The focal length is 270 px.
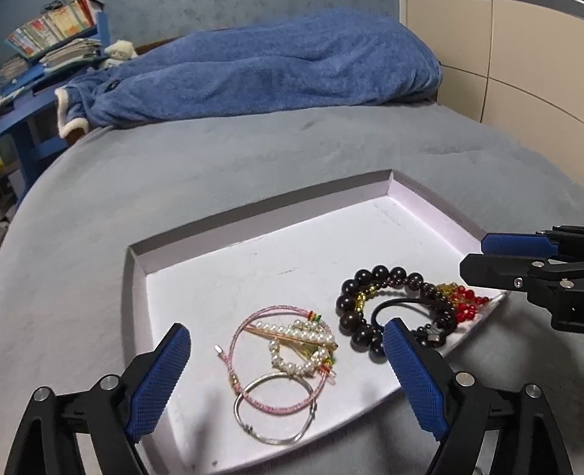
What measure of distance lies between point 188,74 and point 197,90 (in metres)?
0.081

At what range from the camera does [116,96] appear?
66.2cm

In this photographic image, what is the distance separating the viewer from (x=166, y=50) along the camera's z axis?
84.9cm

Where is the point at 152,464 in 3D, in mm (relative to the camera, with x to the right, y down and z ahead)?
(-65, 103, 80)

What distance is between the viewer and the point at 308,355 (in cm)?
16.4

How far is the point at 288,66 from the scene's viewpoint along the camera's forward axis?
2.575 ft

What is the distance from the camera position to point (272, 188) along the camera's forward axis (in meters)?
0.349

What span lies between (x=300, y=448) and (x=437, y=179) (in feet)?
1.293

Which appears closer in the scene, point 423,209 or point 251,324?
point 251,324

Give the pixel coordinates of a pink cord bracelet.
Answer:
(243, 349)

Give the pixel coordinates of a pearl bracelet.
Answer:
(300, 349)

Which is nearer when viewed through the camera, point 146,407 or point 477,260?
point 146,407

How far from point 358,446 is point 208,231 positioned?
206mm

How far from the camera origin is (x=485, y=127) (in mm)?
671

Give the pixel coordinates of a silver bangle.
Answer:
[274,407]

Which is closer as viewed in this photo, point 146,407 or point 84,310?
point 146,407

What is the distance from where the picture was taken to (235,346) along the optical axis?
0.172 meters

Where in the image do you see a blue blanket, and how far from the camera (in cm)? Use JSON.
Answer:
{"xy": [279, 70], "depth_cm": 77.2}

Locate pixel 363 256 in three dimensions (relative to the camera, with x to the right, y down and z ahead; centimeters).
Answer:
(6.4, 1.6, 23.8)

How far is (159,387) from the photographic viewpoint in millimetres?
75

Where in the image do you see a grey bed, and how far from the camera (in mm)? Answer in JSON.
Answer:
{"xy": [243, 149], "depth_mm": 469}

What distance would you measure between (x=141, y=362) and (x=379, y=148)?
49.2 cm
